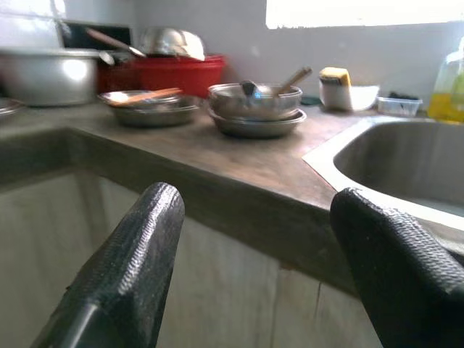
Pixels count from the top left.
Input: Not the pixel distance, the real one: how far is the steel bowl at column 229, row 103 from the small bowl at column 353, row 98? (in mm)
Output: 357
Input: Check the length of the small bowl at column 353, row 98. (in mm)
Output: 125
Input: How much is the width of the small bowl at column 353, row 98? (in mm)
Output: 53
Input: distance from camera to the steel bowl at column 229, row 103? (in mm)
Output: 432
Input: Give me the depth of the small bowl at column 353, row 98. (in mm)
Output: 652
